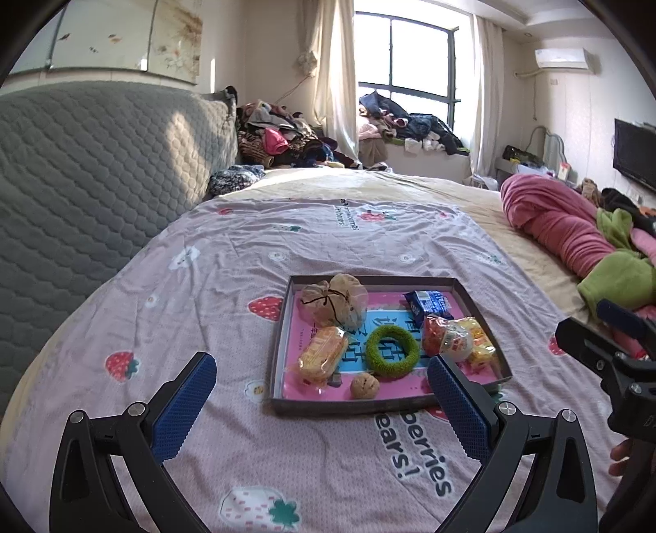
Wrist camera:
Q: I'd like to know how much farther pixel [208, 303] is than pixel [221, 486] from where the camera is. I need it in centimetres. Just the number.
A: 22.9
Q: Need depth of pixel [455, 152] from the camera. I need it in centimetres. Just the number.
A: 232.4
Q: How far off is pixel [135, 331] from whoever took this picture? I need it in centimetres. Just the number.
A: 31.7
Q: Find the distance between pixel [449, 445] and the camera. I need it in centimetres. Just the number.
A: 20.7
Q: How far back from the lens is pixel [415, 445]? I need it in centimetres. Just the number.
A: 21.4
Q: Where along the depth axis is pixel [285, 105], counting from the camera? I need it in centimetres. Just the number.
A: 202.9
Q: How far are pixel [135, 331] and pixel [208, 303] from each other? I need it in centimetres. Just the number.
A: 13.7
